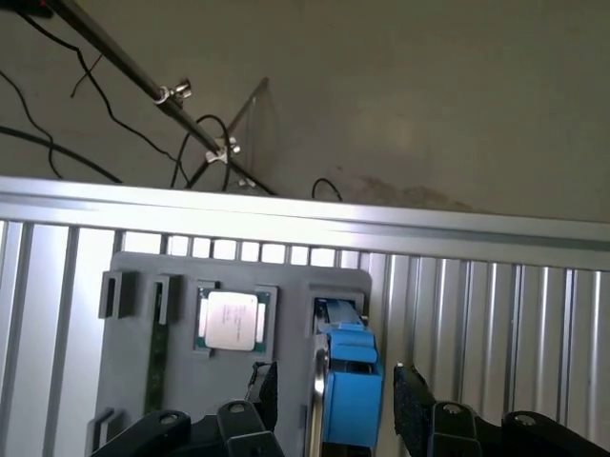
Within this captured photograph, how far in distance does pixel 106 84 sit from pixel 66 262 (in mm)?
1134

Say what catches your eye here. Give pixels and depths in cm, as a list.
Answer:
- disk [348, 382]: 13.7 cm

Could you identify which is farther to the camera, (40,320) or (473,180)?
(473,180)

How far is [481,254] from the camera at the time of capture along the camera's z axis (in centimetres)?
29.5

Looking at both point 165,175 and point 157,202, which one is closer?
point 157,202

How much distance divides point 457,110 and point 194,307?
1133 mm

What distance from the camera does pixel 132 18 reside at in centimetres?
123.1

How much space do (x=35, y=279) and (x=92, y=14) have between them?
130.5cm

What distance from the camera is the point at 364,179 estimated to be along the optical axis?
115.7 cm

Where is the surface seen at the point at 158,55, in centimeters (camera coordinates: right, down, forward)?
(-47.5, -57.9, 121.3)

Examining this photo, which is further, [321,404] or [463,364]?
[463,364]

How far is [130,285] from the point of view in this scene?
287mm

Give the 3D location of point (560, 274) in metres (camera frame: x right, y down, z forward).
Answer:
(0.203, 0.033, 0.293)

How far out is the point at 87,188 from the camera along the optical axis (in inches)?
12.21

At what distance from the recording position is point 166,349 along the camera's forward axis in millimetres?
292

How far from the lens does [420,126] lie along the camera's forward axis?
1.17 meters

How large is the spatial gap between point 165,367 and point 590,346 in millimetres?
332

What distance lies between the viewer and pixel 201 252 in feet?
1.00
